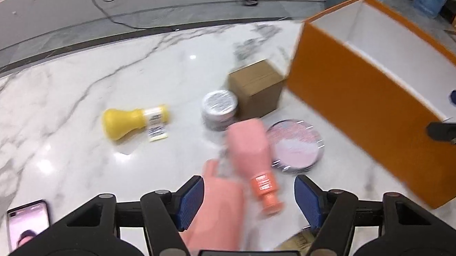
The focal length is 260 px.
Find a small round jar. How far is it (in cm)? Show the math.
Pixel: (218, 103)
Endpoints: (217, 130), (221, 90)
Apparent size = √((221 - 217)² + (130 - 90)²) = 40 px
True size ≈ 4.9 cm
Distance = focal length × true size / apparent size = 260 × 4.9 / 40 = 31.9 cm
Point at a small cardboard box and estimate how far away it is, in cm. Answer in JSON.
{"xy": [256, 84], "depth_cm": 29.0}
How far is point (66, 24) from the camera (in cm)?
104.9
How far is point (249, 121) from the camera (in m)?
0.273
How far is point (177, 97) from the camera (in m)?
0.340
